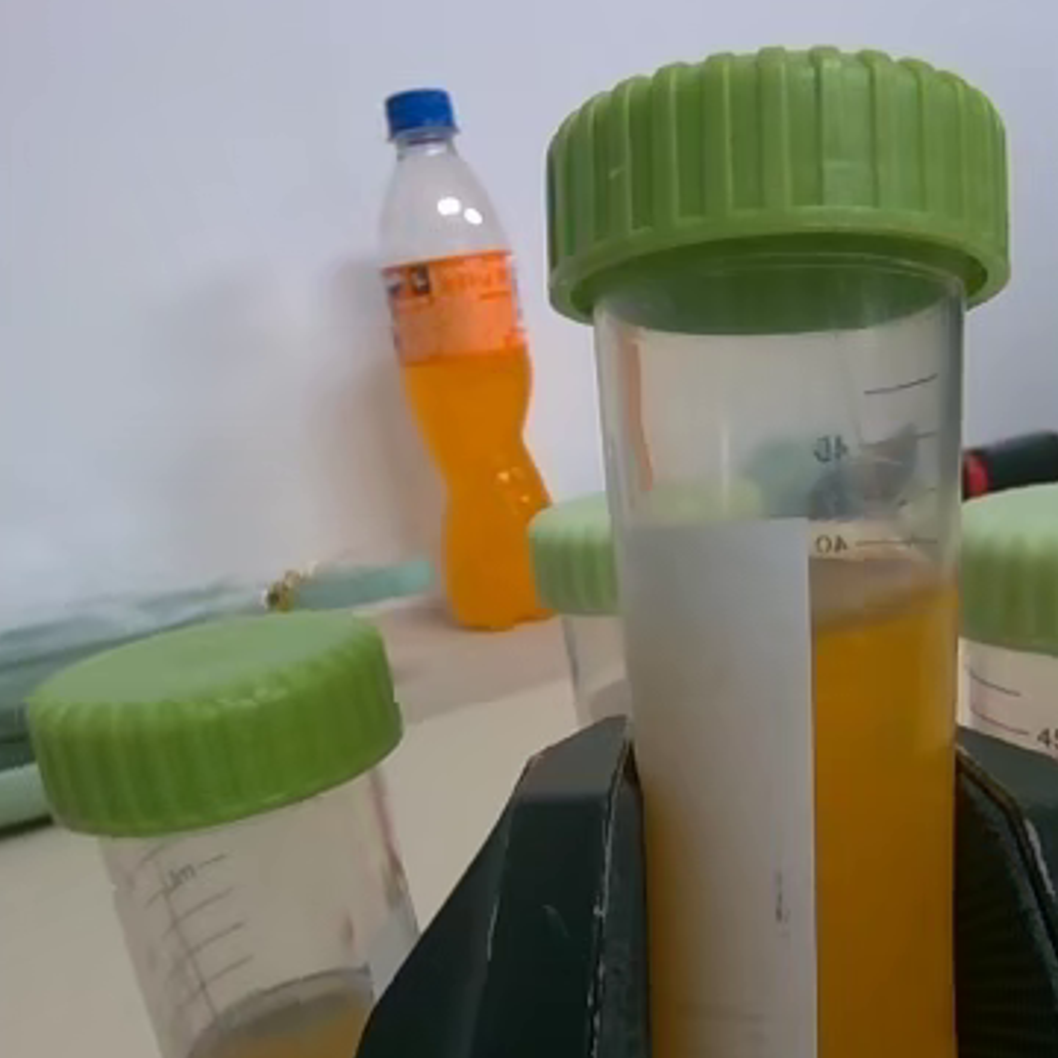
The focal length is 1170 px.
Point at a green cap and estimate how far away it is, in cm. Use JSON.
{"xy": [221, 721], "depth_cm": 10.8}
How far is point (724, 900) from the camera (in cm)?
8.1
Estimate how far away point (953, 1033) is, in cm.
8.5
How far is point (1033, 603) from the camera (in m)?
0.12
